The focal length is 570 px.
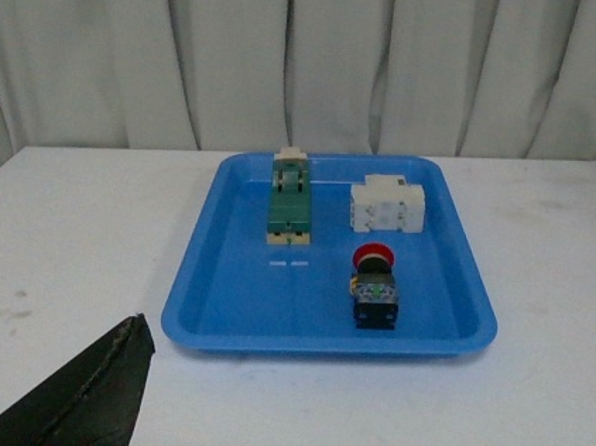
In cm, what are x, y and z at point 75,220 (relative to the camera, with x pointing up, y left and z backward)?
(0.3, 24.4, -62.9)

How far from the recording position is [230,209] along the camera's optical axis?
0.635 meters

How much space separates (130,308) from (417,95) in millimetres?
425

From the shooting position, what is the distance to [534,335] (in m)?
0.472

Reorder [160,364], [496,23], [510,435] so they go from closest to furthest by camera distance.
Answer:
[510,435], [160,364], [496,23]

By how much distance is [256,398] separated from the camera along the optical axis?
16.53 inches

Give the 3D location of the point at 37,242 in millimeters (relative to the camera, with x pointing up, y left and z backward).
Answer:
(-19, 271, -596)

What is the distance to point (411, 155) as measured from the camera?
755 millimetres

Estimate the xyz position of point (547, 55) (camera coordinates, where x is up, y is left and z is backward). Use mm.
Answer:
(206, -307, -673)

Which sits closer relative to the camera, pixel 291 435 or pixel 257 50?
pixel 291 435

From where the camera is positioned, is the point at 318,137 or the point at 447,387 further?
the point at 318,137

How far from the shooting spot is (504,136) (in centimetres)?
73.2

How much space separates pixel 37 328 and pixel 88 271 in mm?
79

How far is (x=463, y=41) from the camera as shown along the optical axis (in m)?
0.652

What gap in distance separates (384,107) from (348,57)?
8.6 centimetres

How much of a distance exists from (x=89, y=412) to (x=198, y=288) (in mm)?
423

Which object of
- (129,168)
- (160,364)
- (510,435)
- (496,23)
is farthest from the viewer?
(129,168)

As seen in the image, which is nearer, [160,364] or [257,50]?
[160,364]

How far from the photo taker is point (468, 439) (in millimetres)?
389

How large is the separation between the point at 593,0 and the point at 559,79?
0.321 feet

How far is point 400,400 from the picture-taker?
41.7 centimetres

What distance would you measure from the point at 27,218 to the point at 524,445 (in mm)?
542

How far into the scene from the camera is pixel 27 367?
0.449 m
